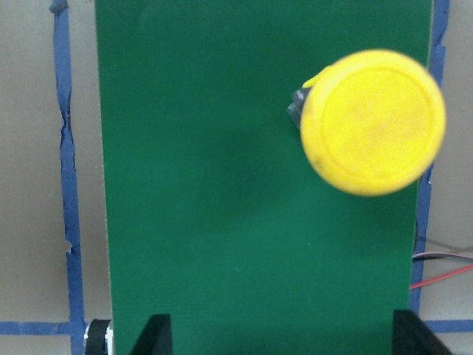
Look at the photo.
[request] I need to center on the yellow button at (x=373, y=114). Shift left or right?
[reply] right
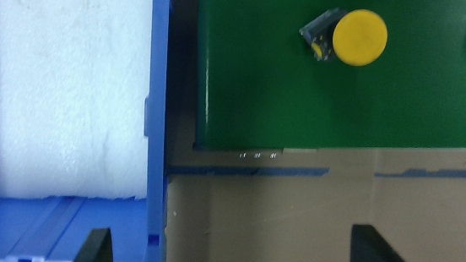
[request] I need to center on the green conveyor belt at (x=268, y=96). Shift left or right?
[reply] right
